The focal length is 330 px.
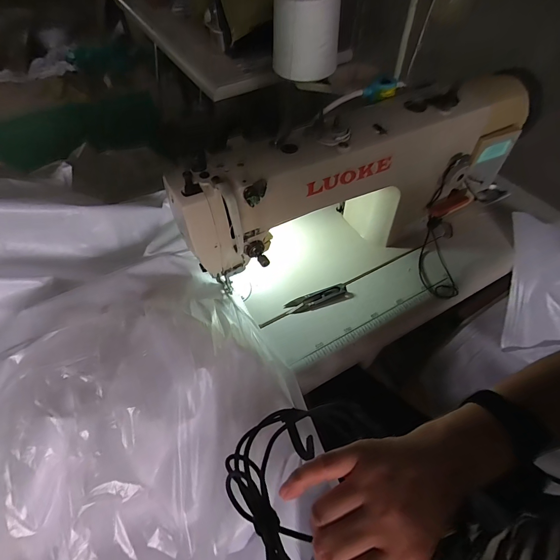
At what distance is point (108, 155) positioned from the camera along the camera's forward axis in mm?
1495

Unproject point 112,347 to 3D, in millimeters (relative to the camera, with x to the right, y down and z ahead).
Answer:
(-181, 73, 359)

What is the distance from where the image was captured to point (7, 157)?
212.4cm

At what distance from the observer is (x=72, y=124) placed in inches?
89.48

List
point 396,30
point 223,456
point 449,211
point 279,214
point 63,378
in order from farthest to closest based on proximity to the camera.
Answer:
point 396,30
point 449,211
point 279,214
point 223,456
point 63,378

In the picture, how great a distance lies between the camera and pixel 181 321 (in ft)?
1.29

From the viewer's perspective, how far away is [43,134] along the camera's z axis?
2.21 meters

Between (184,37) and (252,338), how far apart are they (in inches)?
60.18

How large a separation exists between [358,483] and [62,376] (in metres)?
0.29

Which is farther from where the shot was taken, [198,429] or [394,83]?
[394,83]

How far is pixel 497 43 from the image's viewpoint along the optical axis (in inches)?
33.09

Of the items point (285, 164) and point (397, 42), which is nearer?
point (285, 164)

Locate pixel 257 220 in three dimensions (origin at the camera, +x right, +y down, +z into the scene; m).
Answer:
(-0.027, -0.072, 0.403)

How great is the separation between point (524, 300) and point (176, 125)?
236.4 cm

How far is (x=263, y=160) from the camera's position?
0.39 metres

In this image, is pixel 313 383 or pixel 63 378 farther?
pixel 313 383

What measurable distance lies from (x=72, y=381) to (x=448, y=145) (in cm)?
57.6

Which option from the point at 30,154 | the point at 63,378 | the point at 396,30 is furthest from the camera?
the point at 30,154

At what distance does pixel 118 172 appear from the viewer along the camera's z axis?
1.52 m

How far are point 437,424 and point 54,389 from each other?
0.35 meters

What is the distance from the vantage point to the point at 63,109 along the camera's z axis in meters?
2.22

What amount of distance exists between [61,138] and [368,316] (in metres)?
2.59

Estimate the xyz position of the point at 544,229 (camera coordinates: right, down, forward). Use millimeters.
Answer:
(521, -99, 656)
